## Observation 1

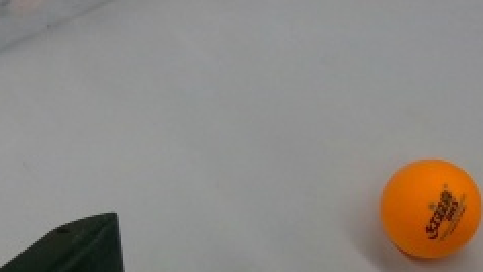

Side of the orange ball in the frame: right.
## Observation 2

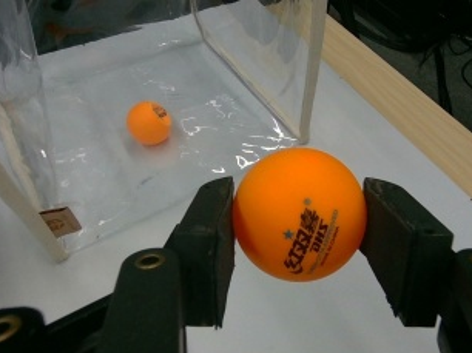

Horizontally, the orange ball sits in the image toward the left.
